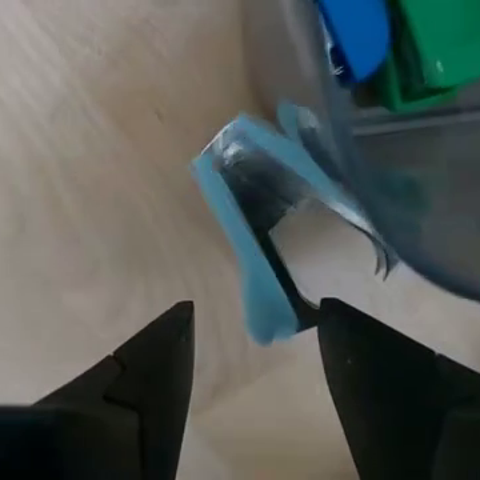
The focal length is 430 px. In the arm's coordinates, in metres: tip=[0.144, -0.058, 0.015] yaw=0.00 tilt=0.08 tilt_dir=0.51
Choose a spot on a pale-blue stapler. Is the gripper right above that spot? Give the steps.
Pale-blue stapler: pixel (244, 212)
Spot straight below the gripper: (242, 277)
Error right in the picture ≈ -0.002 m
Error up in the picture ≈ 0.023 m
Picture right, in the arm's axes = (cos(yaw), sin(yaw)) = (cos(0.00), sin(0.00)) = (1.000, 0.000)
Picture up, in the arm's axes = (-sin(yaw), cos(yaw)) = (0.000, 1.000)
Move = error right * picture right + error up * picture up = -0.002 * (1.000, 0.000) + 0.023 * (0.000, 1.000) = (-0.002, 0.023) m
Goal = tip + move = (0.144, -0.058) + (-0.002, 0.023) = (0.142, -0.035) m
Distance to move = sqrt((-0.002)^2 + 0.023^2) = 0.023 m
Lined up (within 0.02 m)? 0.023 >= 0.02, so no
